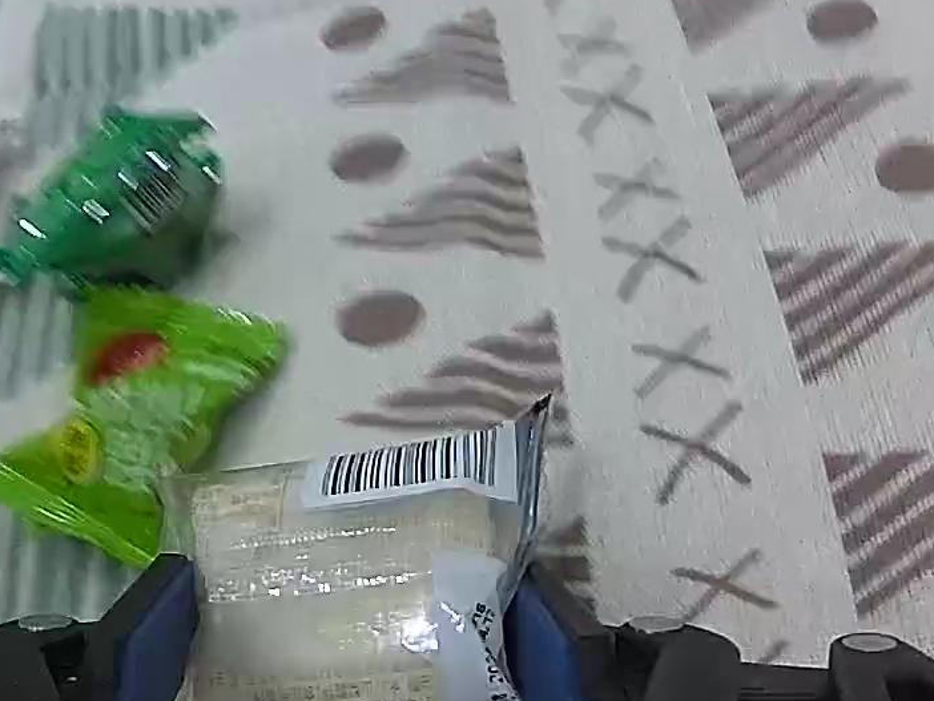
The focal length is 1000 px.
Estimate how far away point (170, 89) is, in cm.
27.1
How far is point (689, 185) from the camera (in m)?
0.203
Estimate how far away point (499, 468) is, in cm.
13.6
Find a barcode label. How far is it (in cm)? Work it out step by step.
Pixel: (476, 462)
Opposite edges: (306, 471), (516, 462)
Span in pixels = √((516 − 306)² + (471 − 462)²) = 210 px
Real span ≈ 3.0 cm
Distance from the camera = focal length × real span / span in pixels = 1000 × 3.0 / 210 = 14.3 cm
